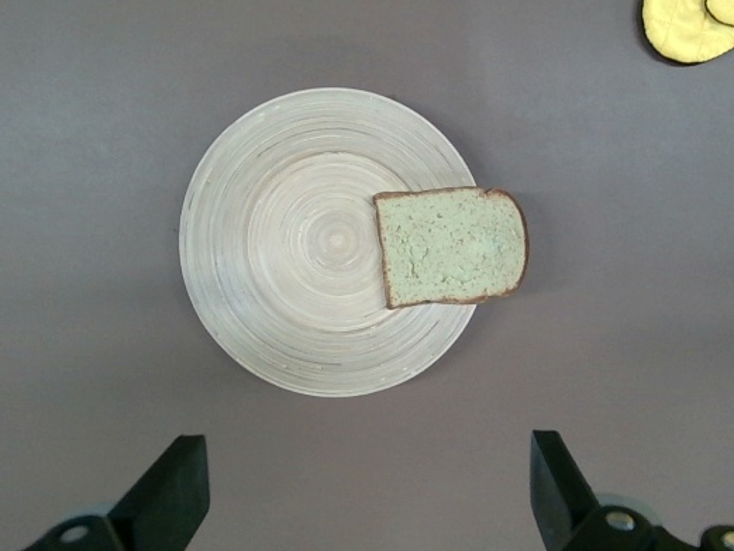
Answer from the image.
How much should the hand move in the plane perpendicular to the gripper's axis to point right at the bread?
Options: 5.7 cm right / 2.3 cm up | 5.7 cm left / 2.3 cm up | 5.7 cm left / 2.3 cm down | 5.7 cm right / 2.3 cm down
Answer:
5.7 cm right / 2.3 cm up
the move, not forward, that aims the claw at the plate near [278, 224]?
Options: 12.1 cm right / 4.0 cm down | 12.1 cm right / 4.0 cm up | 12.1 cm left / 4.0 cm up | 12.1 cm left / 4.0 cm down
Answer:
12.1 cm left / 4.0 cm up
